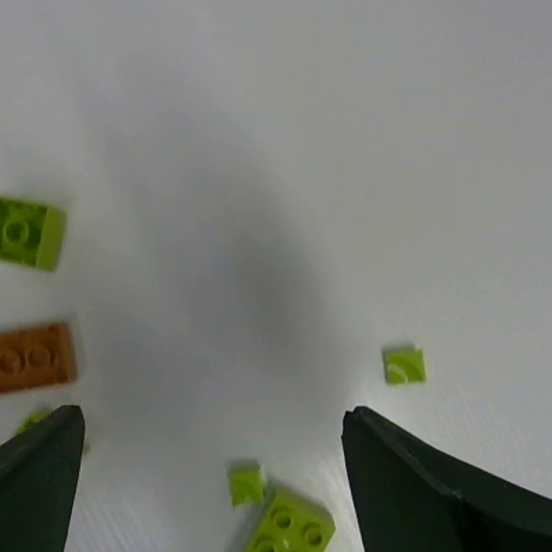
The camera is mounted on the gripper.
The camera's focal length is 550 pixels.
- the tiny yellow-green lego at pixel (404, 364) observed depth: 0.257m
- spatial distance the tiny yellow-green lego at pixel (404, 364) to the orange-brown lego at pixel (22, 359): 0.189m
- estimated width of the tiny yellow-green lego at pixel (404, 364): 0.018m
